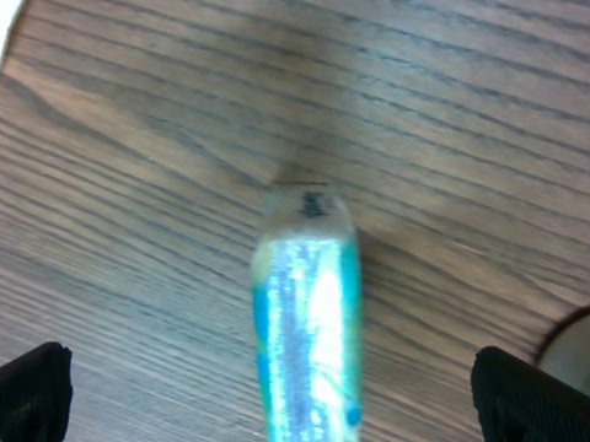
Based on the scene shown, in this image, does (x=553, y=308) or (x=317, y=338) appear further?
(x=553, y=308)

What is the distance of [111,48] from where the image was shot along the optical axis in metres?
0.13

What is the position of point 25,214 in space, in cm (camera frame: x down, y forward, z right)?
(-0.3, 15.3, -10.7)

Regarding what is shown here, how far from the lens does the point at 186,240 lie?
0.15 meters

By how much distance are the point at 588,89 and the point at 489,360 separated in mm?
104

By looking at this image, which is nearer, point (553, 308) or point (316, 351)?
point (316, 351)

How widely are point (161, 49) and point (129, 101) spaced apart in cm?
2.1

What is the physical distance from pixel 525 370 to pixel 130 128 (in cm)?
13.7

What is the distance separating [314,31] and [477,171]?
75mm

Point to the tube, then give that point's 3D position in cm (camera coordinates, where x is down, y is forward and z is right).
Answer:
[307,283], at (1.6, 10.2, 0.3)

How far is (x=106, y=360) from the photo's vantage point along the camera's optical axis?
0.17 meters

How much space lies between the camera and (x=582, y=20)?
129 mm

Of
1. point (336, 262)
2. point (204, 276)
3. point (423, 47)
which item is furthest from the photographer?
point (204, 276)

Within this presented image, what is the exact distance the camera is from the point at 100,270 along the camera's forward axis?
0.16 m

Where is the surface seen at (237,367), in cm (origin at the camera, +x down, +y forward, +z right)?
(6.3, 17.1, -2.5)

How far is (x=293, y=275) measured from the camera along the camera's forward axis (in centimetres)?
10.2

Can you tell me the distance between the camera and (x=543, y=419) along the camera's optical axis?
0.238ft

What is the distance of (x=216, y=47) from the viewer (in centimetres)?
13.3
